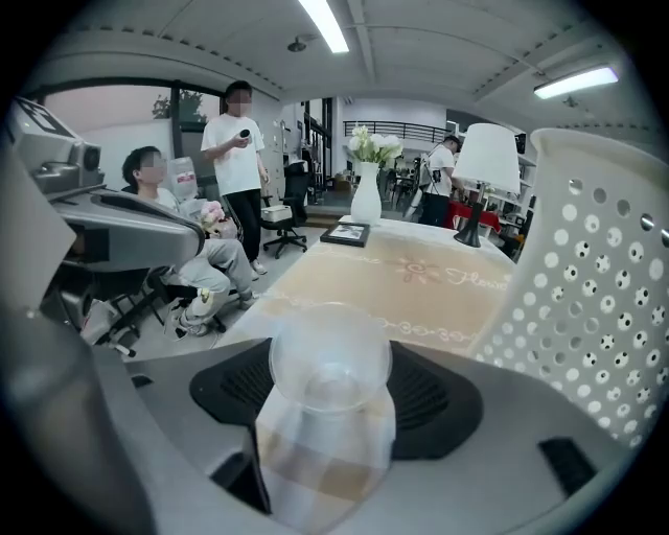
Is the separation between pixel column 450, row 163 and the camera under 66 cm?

No.

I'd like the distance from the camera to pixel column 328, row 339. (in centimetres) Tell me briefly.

The distance between the lens and pixel column 328, row 339 is 9.3 cm.

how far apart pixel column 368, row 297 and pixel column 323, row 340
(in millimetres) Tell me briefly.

The straight-line distance between pixel column 368, row 297 and pixel column 323, row 340 is 149 mm.

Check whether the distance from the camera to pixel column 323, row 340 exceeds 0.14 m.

No.

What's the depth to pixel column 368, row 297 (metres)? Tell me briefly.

From the lens, pixel column 368, row 297 is about 0.230 m away.

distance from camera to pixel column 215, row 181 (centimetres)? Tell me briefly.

Pixel column 215, row 181 sits 204.7 cm from the camera.

